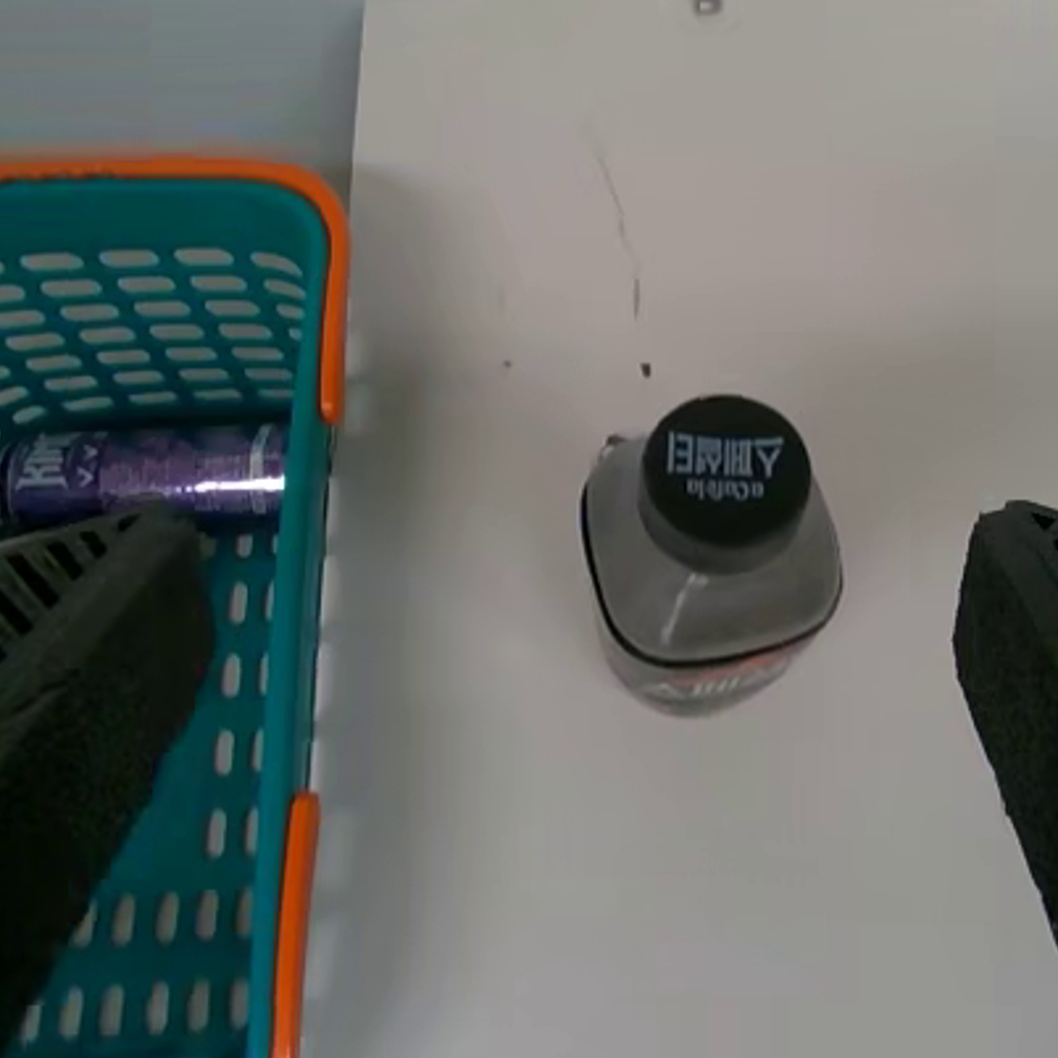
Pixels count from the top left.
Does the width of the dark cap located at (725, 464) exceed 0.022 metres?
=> yes
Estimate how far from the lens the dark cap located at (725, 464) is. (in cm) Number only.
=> 23.2
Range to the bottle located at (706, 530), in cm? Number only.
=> 22.6
